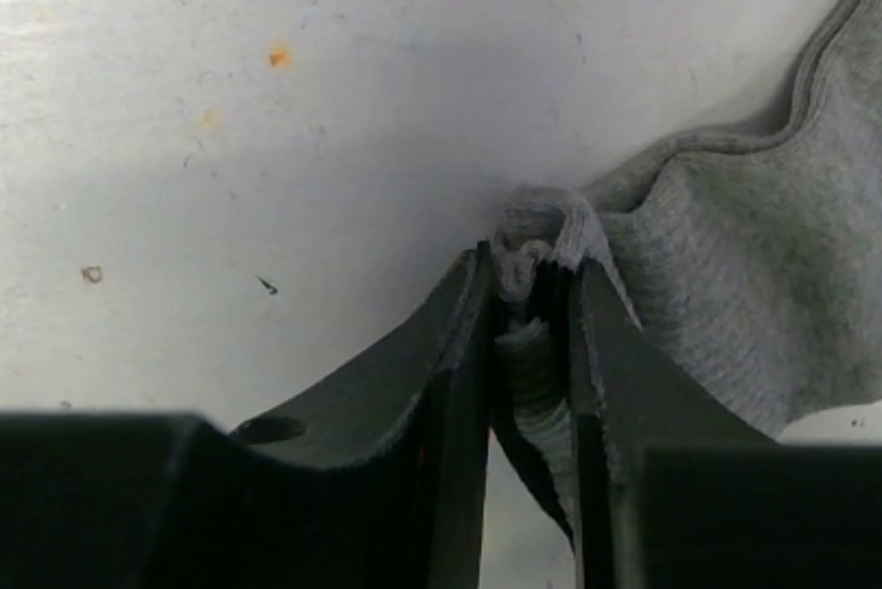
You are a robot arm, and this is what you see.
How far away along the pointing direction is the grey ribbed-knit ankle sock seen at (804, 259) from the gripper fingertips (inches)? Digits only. 0.8
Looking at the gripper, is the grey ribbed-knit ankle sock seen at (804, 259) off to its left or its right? right
